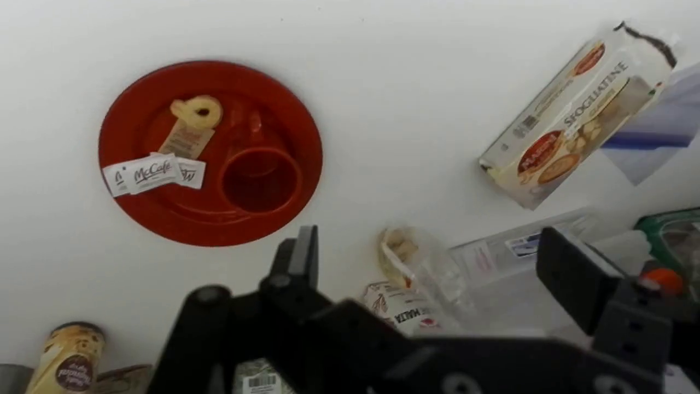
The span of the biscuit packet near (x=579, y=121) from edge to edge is 11.6 cm.
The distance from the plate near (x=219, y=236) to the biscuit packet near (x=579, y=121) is 50.8 cm.
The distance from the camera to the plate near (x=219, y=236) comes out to 55.0 cm.
